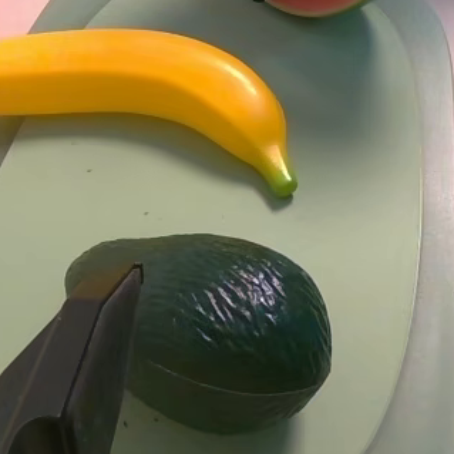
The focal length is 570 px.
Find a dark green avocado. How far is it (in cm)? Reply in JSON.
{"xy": [232, 345], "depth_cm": 15.3}
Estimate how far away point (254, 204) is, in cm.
24.5
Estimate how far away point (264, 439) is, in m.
0.191
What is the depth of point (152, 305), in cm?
16.1
